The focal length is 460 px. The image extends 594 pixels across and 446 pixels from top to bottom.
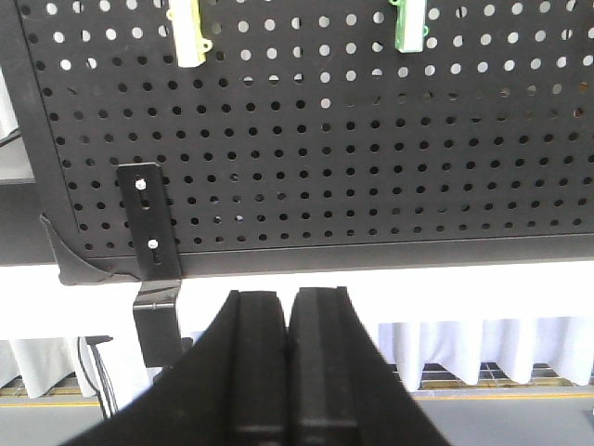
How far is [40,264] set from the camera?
0.37 meters

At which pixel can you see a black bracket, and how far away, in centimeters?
[153,233], 32.2 centimeters

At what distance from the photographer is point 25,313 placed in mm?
335

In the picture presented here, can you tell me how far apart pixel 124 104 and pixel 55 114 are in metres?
0.05

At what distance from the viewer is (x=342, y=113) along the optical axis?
28.8cm

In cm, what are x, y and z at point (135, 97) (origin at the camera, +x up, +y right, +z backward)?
(6.5, -9.5, -28.5)

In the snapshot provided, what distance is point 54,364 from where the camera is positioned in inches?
47.09

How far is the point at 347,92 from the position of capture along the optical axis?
0.929 ft

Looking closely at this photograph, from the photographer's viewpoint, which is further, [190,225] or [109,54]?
[190,225]

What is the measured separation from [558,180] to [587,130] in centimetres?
3.6

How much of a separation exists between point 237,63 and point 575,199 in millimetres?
244

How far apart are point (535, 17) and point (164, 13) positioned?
21.5cm

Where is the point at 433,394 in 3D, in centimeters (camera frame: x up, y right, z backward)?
(-51.8, 39.4, -123.0)

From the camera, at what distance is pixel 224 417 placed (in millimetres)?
67

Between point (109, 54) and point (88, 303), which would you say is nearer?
point (109, 54)

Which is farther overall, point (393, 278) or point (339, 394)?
point (393, 278)

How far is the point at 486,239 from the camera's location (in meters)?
0.33

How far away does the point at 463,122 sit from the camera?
0.953 ft
